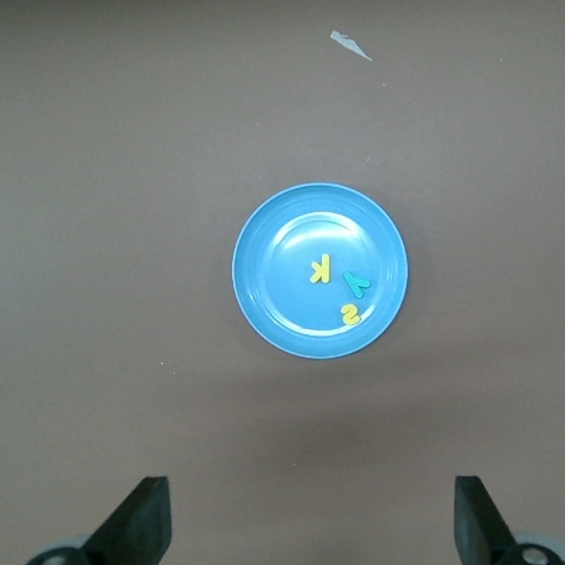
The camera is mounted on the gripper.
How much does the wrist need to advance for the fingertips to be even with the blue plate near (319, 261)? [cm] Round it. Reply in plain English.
The approach-axis offset between the TCP and the blue plate near (319, 261) is 40 cm.
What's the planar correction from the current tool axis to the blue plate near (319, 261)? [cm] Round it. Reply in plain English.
The in-plane displacement from the gripper axis to the blue plate near (319, 261) amounts to 2 cm to the left and 8 cm up.
